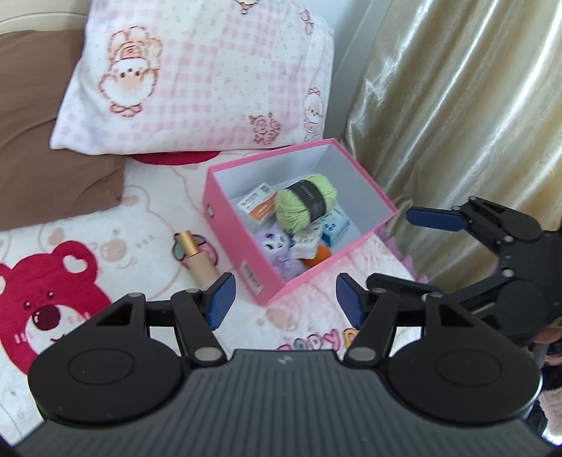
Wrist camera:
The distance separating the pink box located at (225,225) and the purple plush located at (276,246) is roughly 9 centimeters.
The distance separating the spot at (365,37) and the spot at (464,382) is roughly 110 centimeters.
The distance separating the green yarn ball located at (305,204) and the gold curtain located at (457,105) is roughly 60 centimeters.
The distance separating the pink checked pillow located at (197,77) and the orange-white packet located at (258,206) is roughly 26 centimeters.
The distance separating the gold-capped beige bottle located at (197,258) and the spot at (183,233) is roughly 5 centimeters.
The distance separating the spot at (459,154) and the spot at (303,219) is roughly 57 centimeters.
